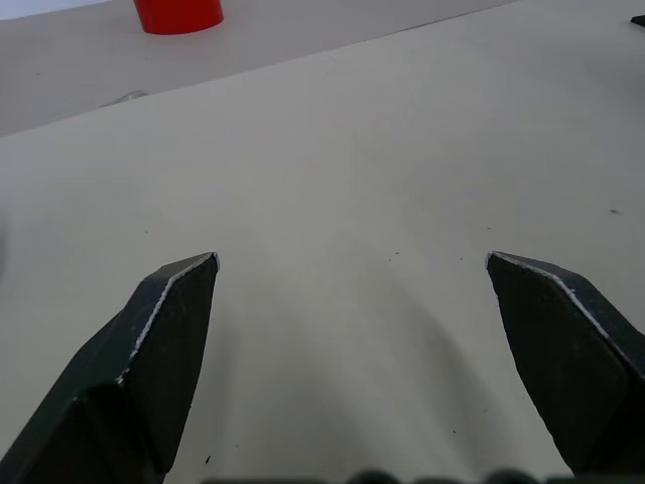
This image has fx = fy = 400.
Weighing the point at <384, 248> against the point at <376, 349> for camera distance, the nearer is the point at <376, 349>.
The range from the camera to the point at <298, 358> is 0.137 meters.
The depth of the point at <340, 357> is 0.137 meters.
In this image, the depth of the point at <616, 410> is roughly 0.060 meters.
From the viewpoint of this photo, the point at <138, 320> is 0.065 meters away.
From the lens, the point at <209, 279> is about 0.093 meters away.
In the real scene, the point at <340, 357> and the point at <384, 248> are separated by 0.055 meters, point to point.
